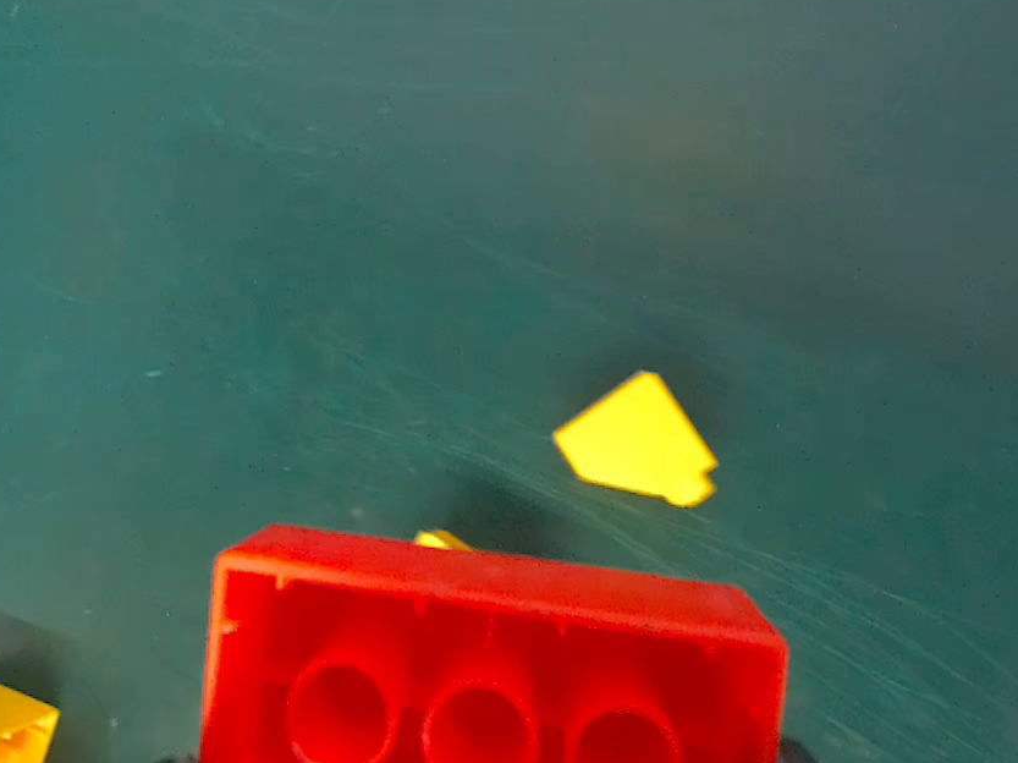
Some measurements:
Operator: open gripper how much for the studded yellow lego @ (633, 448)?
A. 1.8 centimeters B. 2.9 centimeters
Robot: B
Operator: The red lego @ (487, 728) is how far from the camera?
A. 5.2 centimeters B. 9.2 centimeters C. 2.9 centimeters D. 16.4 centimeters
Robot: B
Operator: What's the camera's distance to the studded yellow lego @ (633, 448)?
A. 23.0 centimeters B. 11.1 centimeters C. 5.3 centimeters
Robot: A
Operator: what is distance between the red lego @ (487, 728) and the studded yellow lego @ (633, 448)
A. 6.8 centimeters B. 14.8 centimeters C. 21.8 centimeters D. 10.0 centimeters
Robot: B
